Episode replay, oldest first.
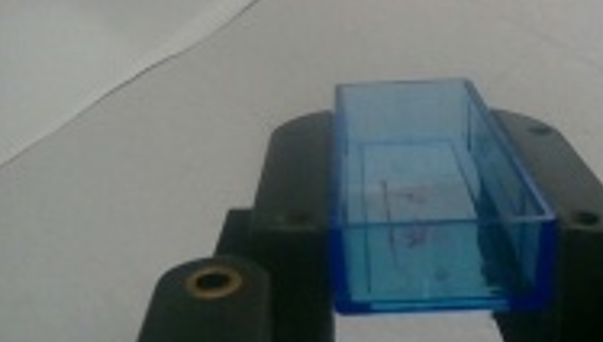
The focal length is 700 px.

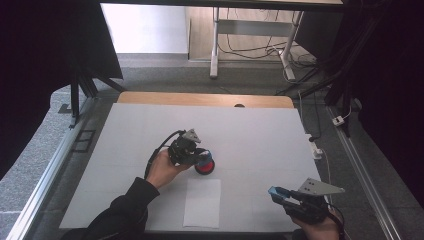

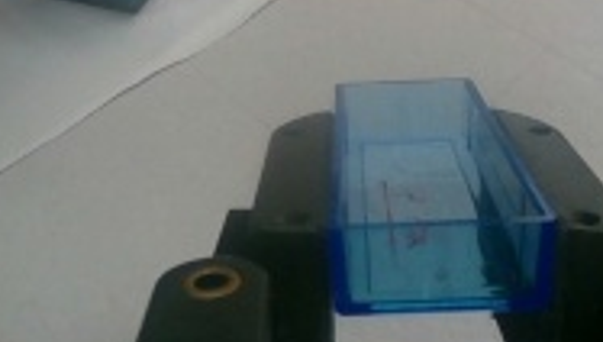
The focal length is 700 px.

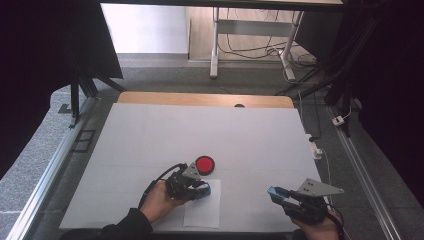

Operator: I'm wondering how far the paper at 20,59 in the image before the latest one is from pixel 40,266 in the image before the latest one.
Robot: 9.3 centimeters.
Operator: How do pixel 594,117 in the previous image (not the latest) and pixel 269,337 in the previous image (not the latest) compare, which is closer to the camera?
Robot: Pixel 269,337 in the previous image (not the latest).
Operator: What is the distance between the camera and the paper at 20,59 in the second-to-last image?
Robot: 27.5 centimeters.
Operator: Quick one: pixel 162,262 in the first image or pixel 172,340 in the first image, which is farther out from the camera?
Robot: Pixel 162,262 in the first image.
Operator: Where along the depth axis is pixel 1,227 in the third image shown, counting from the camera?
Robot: 23.2 centimeters.
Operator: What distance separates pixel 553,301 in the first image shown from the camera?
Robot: 7.6 centimeters.
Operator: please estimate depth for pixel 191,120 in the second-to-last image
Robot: 24.7 centimeters.
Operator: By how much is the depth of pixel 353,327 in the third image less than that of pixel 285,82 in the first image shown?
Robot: 5.0 centimeters.
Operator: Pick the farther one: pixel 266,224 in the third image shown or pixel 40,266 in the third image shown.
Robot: Pixel 40,266 in the third image shown.
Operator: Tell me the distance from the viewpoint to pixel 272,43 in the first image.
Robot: 26.0 centimeters.
